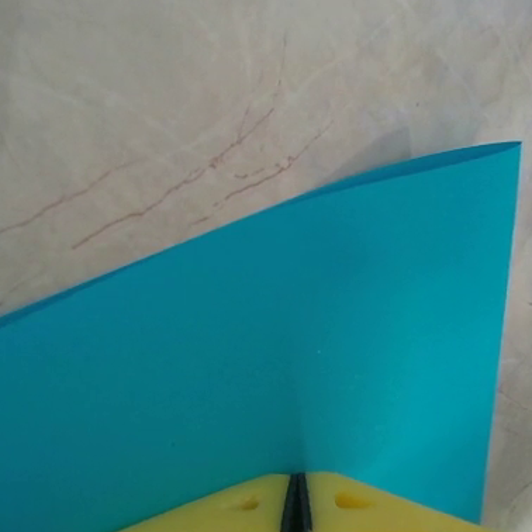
How far does the paper at (272, 332) sit to either side of the jaws?
Answer:
left by 3 millimetres
Up or down, going by the wrist camera, to point the end effector at the paper at (272, 332)?
Answer:
up
